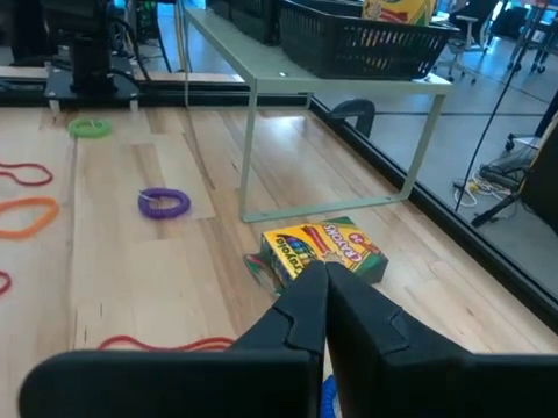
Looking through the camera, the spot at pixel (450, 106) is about 12 ft away.
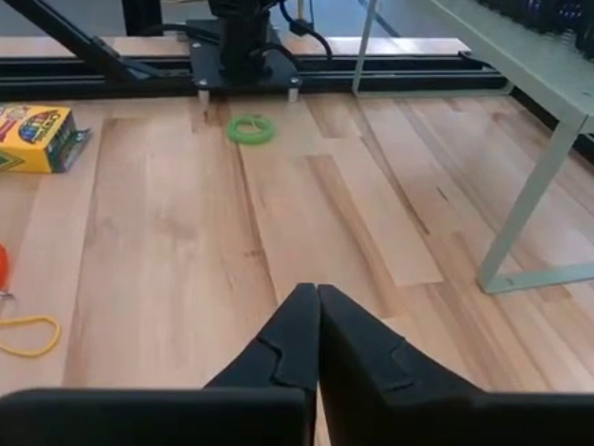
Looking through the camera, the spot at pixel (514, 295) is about 1 ft away.
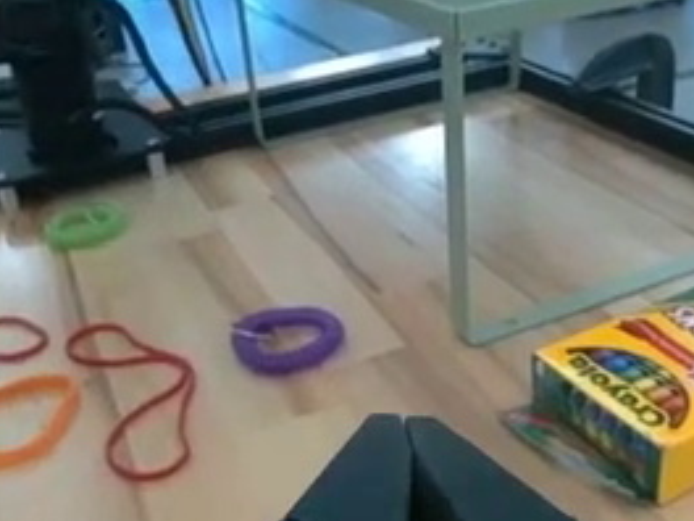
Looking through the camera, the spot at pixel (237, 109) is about 2 ft away.
